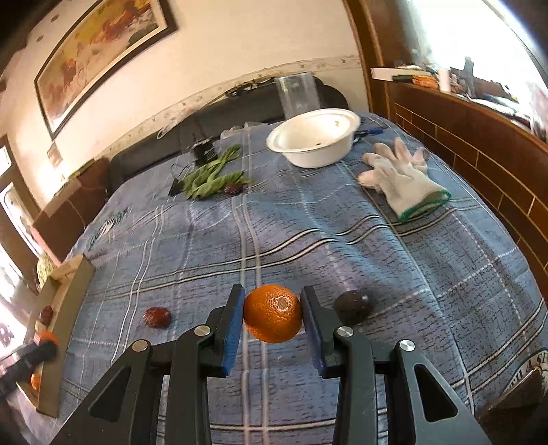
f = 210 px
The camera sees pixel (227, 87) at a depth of 46.2 inches.
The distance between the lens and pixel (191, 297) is 7.5 inches.
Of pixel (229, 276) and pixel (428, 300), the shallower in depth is pixel (428, 300).
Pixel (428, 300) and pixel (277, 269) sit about 5.1 inches from each other.
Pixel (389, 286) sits 5.0 inches from the camera.
